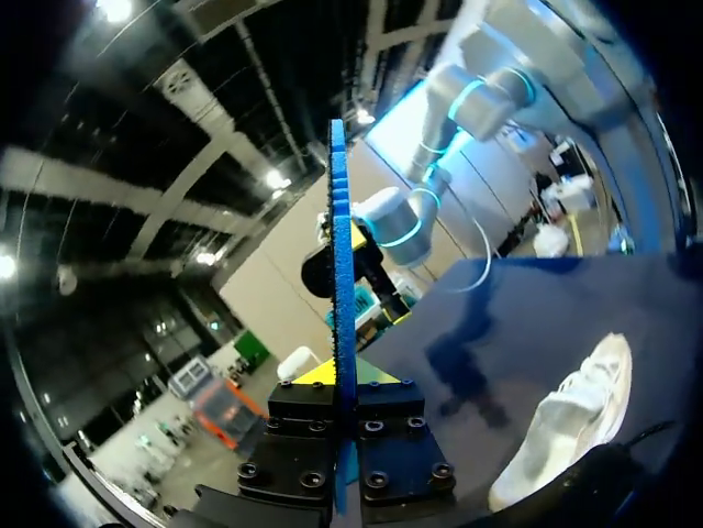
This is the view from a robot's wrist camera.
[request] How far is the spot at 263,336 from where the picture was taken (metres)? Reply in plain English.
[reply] From where the picture was taken, the spot at 263,336 is about 2.57 m away.
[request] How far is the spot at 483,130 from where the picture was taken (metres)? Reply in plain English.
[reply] From where the picture was taken, the spot at 483,130 is about 0.34 m away.
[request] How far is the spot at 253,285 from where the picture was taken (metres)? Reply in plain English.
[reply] From where the picture was taken, the spot at 253,285 is about 2.53 m away.
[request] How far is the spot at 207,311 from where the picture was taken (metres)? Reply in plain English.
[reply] From where the picture was taken, the spot at 207,311 is about 6.85 m away.
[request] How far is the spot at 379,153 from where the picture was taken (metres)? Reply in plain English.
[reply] From where the picture was taken, the spot at 379,153 is about 2.05 m away.
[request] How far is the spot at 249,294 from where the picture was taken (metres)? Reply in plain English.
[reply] From where the picture was taken, the spot at 249,294 is about 2.54 m away.
